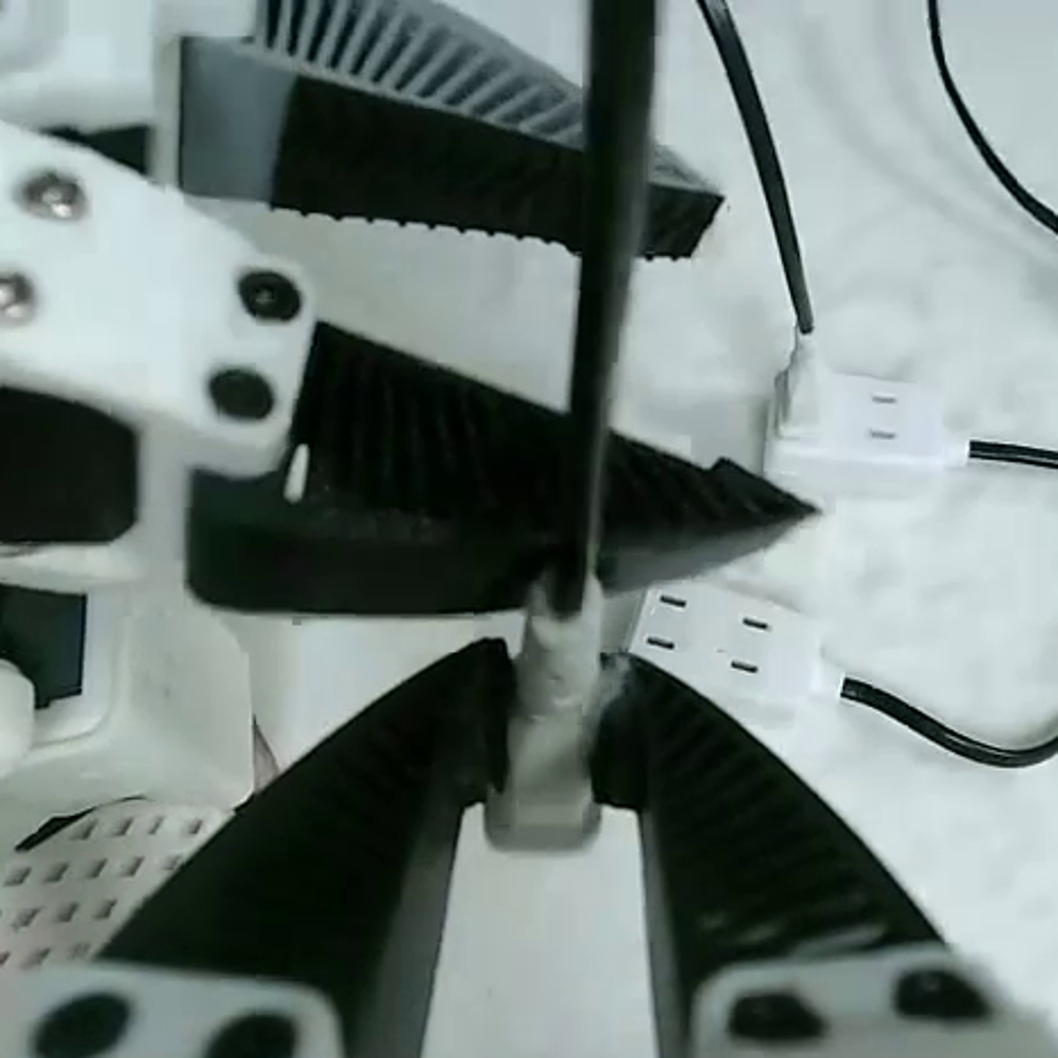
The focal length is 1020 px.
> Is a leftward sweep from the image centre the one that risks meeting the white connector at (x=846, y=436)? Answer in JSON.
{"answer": "no"}
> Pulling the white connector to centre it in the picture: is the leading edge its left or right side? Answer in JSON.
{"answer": "left"}
